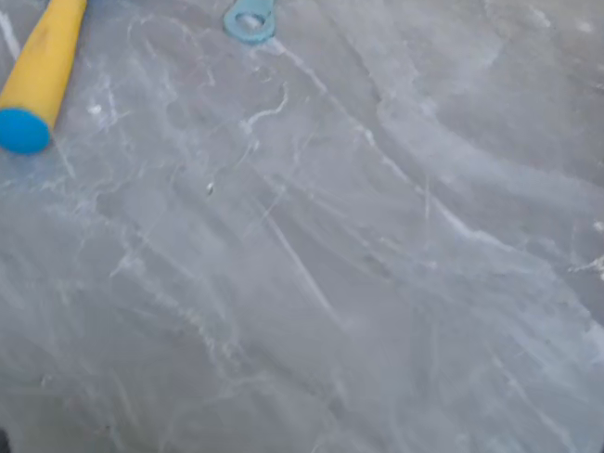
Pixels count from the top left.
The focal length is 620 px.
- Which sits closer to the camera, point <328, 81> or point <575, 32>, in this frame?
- point <328, 81>
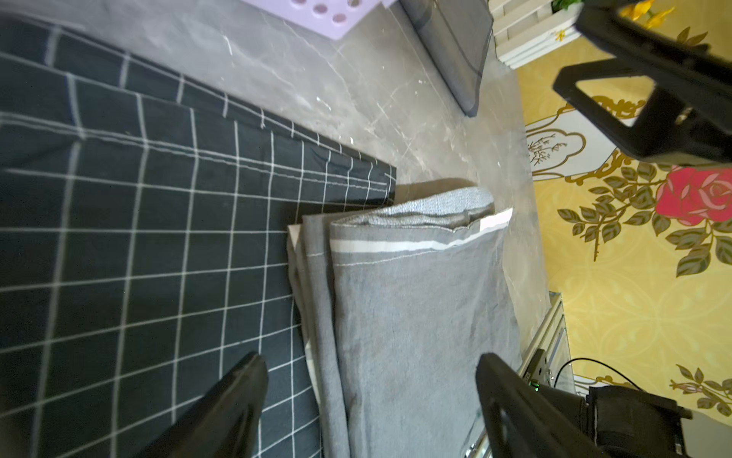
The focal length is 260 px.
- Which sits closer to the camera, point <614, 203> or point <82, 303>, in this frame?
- point <82, 303>
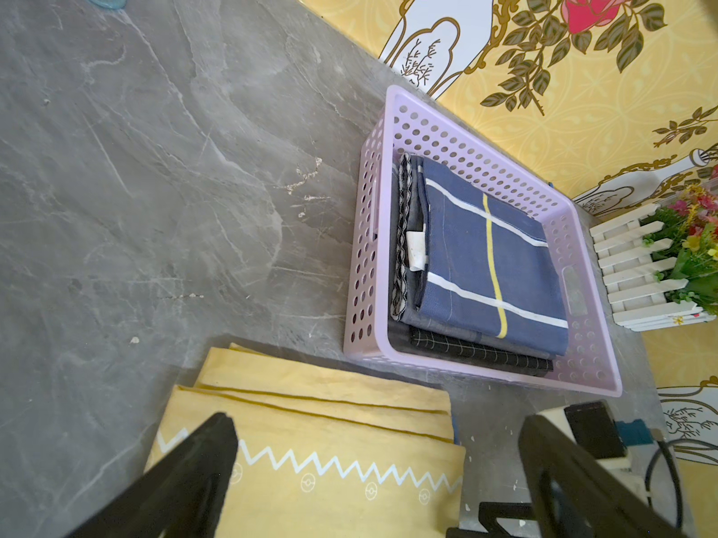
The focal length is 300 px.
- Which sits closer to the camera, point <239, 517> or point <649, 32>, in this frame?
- point <239, 517>
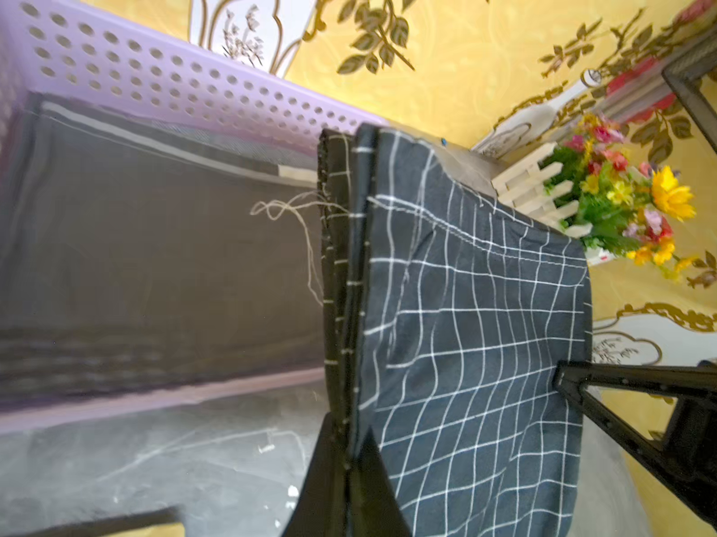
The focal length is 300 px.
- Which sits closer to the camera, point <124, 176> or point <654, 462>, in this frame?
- point <654, 462>
